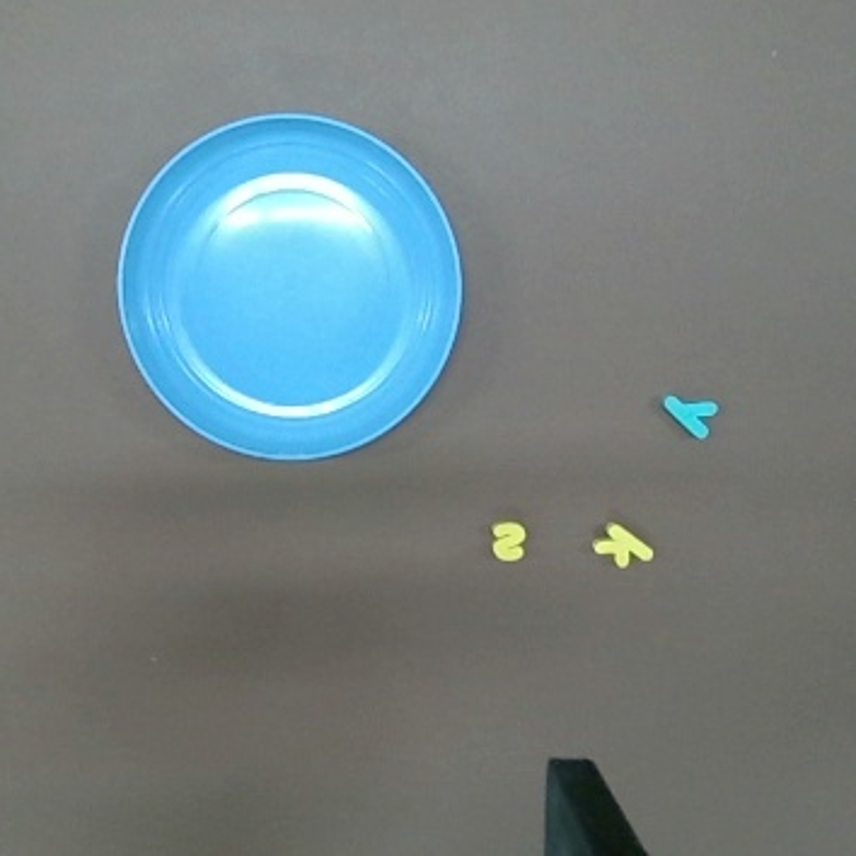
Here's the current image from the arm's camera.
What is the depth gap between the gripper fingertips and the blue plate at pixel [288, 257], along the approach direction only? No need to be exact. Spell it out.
Four hundred one millimetres.
